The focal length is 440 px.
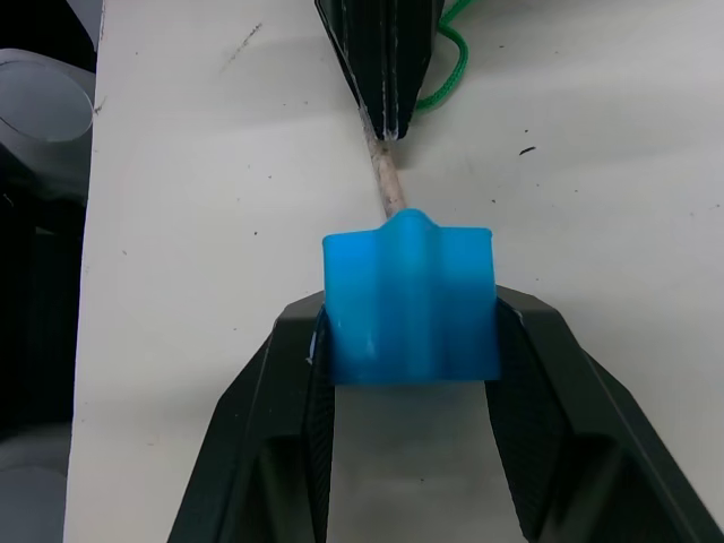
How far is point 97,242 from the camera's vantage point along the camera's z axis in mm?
109

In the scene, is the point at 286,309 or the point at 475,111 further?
the point at 475,111

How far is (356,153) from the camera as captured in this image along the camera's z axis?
4.36 inches

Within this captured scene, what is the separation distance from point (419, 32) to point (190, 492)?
0.091 m

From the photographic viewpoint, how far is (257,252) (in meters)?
0.105

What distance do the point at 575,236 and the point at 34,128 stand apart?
290 mm

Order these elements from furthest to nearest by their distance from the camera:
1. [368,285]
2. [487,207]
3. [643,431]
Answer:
[487,207] > [368,285] > [643,431]

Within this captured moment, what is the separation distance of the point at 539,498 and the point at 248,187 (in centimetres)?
8.9

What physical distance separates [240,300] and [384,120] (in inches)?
2.05

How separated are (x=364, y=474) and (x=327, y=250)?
0.142 ft

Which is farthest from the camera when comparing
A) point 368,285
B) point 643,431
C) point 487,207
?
point 487,207

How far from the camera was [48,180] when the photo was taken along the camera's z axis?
262 millimetres

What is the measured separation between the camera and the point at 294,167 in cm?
11.1

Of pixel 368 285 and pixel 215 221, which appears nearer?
pixel 368 285

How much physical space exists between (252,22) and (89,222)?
0.071 meters

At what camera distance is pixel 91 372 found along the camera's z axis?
0.327ft

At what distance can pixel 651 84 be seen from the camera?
0.359 ft

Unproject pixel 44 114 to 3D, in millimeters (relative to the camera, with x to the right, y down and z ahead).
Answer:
(-185, -89, 256)

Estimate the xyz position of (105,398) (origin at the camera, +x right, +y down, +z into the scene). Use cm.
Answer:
(-5.7, 2.9, 9.8)

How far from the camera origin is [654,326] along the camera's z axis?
3.60 inches

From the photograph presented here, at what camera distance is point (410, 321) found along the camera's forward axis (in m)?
0.076

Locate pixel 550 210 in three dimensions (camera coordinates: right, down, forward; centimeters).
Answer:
(4.4, -1.3, 10.3)
